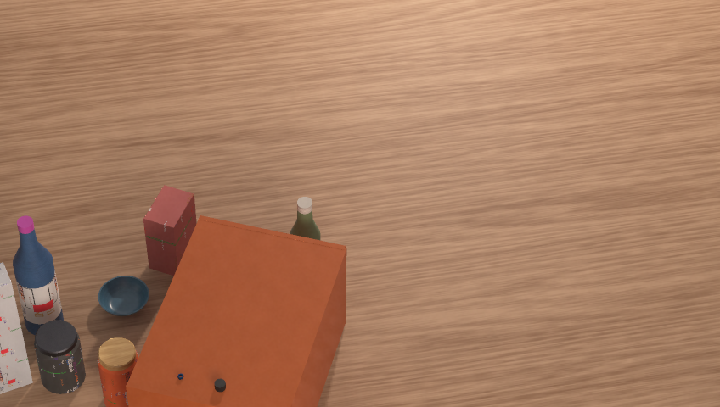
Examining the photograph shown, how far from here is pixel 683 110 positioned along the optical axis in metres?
3.884

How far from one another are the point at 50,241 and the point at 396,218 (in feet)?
2.367

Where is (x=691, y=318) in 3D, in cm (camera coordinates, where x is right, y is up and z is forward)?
(66.5, -23.1, 349.2)

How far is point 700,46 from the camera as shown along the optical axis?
13.206ft

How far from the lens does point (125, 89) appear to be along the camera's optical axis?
3903mm

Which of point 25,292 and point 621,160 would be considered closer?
point 25,292

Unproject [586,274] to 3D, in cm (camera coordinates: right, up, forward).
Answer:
(46.3, -14.5, 356.4)

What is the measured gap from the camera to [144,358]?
10.241 feet

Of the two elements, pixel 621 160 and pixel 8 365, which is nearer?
pixel 8 365

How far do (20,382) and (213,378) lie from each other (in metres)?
0.466

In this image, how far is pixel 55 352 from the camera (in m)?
3.247

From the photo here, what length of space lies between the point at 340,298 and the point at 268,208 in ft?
1.299

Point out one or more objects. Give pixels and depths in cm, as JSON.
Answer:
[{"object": "box", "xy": [169, 228], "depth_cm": 343.4}]

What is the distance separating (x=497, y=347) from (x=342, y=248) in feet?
1.272

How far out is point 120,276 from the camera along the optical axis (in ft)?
11.499

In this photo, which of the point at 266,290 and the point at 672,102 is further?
the point at 672,102

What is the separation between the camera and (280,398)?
3.068 meters

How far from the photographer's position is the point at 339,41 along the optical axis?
401.7 centimetres
